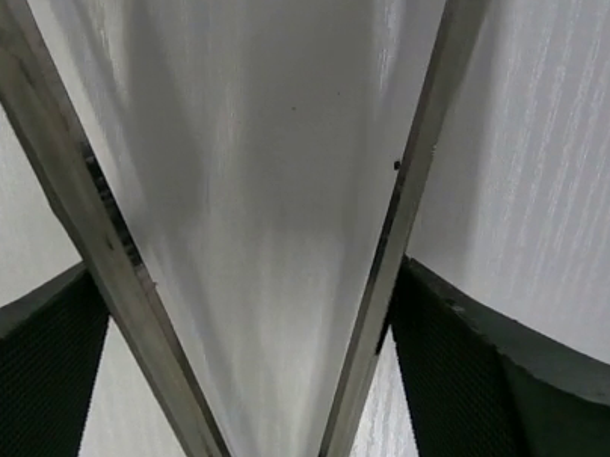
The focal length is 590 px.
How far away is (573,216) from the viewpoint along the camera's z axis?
0.14 meters

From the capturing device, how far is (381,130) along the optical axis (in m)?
0.13

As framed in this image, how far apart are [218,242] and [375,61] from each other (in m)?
0.06

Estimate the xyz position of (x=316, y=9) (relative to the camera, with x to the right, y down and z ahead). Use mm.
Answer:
(2, -45, 119)

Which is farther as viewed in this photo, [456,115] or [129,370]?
[129,370]

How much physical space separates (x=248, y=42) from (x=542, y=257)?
88 millimetres

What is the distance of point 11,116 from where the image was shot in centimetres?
13.1

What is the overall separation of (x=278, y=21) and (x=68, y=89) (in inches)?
1.95

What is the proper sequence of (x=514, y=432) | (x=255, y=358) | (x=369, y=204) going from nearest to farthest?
(x=514, y=432)
(x=369, y=204)
(x=255, y=358)

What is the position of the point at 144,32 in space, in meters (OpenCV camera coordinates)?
(-0.034, -0.042, 0.121)

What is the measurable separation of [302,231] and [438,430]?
0.179ft

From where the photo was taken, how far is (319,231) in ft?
0.48

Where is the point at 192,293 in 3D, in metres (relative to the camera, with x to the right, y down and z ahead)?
(-0.030, 0.017, 0.157)

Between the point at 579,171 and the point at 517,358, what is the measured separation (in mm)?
66

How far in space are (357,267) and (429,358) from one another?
37 mm

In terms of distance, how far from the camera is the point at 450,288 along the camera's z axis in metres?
0.12

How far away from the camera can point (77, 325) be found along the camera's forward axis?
0.12 meters

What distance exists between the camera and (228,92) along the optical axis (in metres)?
0.13

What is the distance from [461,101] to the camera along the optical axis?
0.13m

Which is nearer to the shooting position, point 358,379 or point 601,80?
point 601,80

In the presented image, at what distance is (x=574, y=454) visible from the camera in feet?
0.22

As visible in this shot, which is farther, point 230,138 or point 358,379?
point 358,379

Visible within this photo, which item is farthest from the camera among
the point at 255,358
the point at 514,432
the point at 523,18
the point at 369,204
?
the point at 255,358
